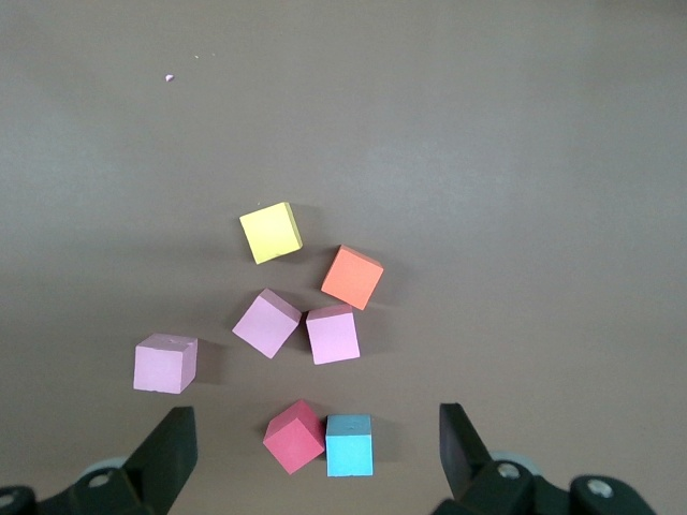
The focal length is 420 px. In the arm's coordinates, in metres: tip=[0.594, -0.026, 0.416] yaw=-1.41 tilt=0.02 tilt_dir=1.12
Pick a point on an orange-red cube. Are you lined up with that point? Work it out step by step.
Orange-red cube: at (351, 279)
Where the gripper would land: (339, 277)
Offset right in the picture ≈ 0.015 m
Offset up in the picture ≈ -0.003 m
Picture right, in the arm's axes = (cos(yaw), sin(yaw)) = (cos(-1.41), sin(-1.41)) = (0.160, -0.987)
Picture up, in the arm's axes = (-sin(yaw), cos(yaw)) = (0.987, 0.160)
Move = offset right × picture right + offset up × picture up = 0.015 × (0.160, -0.987) + (-0.003) × (0.987, 0.160) = (-0.001, -0.015) m
New position = tip + move = (0.594, -0.026) + (-0.001, -0.015) = (0.593, -0.041) m
Distance to move = √((-0.001)² + (-0.015)²) = 0.015 m
Lined up (within 0.02 m)? 0.015 < 0.02, so yes
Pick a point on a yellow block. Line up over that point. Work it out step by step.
Yellow block: at (271, 230)
Where the gripper would land: (339, 277)
Offset right in the picture ≈ -0.084 m
Offset up in the picture ≈ 0.060 m
Picture right, in the arm's axes = (cos(yaw), sin(yaw)) = (cos(-1.41), sin(-1.41)) = (0.160, -0.987)
Picture up, in the arm's axes = (-sin(yaw), cos(yaw)) = (0.987, 0.160)
Move = offset right × picture right + offset up × picture up = -0.084 × (0.160, -0.987) + 0.060 × (0.987, 0.160) = (0.046, 0.093) m
New position = tip + move = (0.594, -0.026) + (0.046, 0.093) = (0.640, 0.067) m
Distance to move = √(0.046² + 0.093²) = 0.104 m
Lined up before moving (within 0.02 m)? 0.104 ≥ 0.02, so no
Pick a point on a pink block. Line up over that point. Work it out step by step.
Pink block: at (165, 356)
Where the gripper would land: (339, 277)
Offset right in the picture ≈ -0.225 m
Offset up in the picture ≈ -0.100 m
Picture right, in the arm's axes = (cos(yaw), sin(yaw)) = (cos(-1.41), sin(-1.41)) = (0.160, -0.987)
Picture up, in the arm's axes = (-sin(yaw), cos(yaw)) = (0.987, 0.160)
Move = offset right × picture right + offset up × picture up = -0.225 × (0.160, -0.987) + (-0.100) × (0.987, 0.160) = (-0.135, 0.206) m
New position = tip + move = (0.594, -0.026) + (-0.135, 0.206) = (0.459, 0.180) m
Distance to move = √((-0.135)² + 0.206²) = 0.246 m
Lined up before moving (within 0.02 m)? 0.246 ≥ 0.02, so no
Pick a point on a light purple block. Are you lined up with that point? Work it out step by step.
Light purple block: at (271, 319)
Where the gripper would land: (339, 277)
Offset right in the picture ≈ -0.089 m
Offset up in the picture ≈ -0.053 m
Picture right, in the arm's axes = (cos(yaw), sin(yaw)) = (cos(-1.41), sin(-1.41)) = (0.160, -0.987)
Picture up, in the arm's axes = (-sin(yaw), cos(yaw)) = (0.987, 0.160)
Move = offset right × picture right + offset up × picture up = -0.089 × (0.160, -0.987) + (-0.053) × (0.987, 0.160) = (-0.067, 0.079) m
New position = tip + move = (0.594, -0.026) + (-0.067, 0.079) = (0.527, 0.053) m
Distance to move = √((-0.067)² + 0.079²) = 0.104 m
Lined up (within 0.02 m)? 0.104 ≥ 0.02, so no
